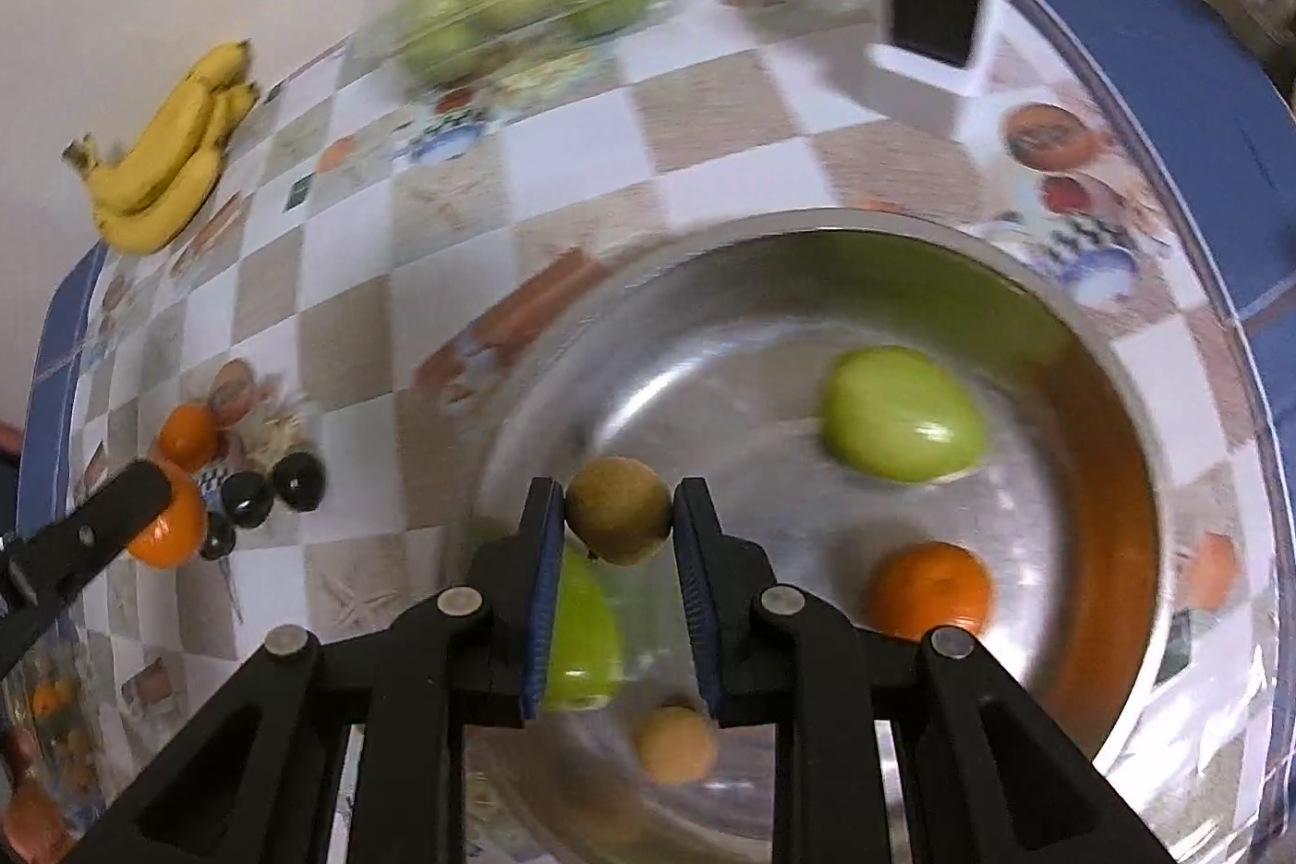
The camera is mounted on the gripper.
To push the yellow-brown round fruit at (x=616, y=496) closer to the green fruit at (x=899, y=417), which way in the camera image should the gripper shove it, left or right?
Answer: right
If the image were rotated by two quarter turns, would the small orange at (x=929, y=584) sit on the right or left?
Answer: left
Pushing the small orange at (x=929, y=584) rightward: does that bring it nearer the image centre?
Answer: no
